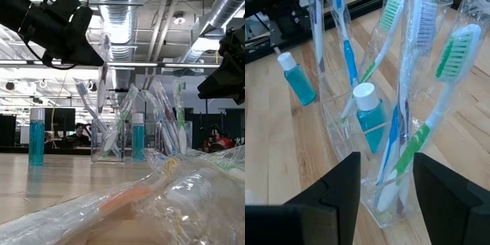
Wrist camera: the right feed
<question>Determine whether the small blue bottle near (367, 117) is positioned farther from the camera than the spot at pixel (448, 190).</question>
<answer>Yes.</answer>
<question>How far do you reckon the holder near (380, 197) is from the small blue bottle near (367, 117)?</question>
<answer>roughly 3.3 in</answer>
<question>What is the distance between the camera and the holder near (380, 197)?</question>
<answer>Close to 8.6 in.</answer>
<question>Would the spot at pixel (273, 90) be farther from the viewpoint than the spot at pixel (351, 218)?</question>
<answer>Yes.</answer>
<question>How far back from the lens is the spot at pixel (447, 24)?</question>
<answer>Roughly 18.0 in.</answer>
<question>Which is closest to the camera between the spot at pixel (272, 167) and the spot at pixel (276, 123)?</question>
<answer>The spot at pixel (272, 167).</answer>
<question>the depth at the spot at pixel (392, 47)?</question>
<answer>Close to 17.8 in.</answer>
